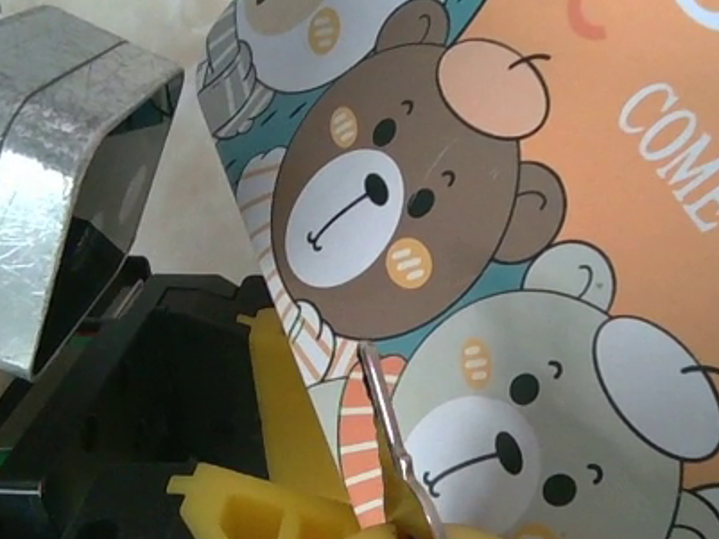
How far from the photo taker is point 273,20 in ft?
0.465

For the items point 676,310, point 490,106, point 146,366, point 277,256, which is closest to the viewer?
point 676,310

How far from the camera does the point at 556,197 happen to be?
0.095 meters

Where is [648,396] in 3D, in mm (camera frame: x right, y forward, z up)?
(35, 82, -15)

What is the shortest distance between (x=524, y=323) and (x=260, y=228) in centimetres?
5.7

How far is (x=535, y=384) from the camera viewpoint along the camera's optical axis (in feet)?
0.303

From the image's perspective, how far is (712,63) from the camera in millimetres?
83

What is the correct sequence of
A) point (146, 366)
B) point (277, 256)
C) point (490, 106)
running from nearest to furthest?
point (490, 106) < point (277, 256) < point (146, 366)

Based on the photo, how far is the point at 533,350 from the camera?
9.3cm

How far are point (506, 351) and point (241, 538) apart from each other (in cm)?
5.3

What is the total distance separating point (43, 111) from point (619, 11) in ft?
0.239

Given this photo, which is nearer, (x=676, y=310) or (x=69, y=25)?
(x=676, y=310)

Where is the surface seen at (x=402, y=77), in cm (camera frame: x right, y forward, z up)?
(0.7, 11.7, 3.1)

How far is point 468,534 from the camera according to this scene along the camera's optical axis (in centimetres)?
8.5

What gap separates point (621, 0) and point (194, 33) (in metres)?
0.234

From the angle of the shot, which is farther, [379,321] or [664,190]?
[379,321]

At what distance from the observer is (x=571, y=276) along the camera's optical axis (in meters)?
0.092

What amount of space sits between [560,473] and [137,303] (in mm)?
104

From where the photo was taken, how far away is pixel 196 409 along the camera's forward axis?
16.5 cm

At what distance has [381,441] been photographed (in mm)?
91

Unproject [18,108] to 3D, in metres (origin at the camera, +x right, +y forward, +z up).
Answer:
(-0.039, 0.084, 0.018)

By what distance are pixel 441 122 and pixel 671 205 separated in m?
0.039

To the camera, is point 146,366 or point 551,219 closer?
point 551,219
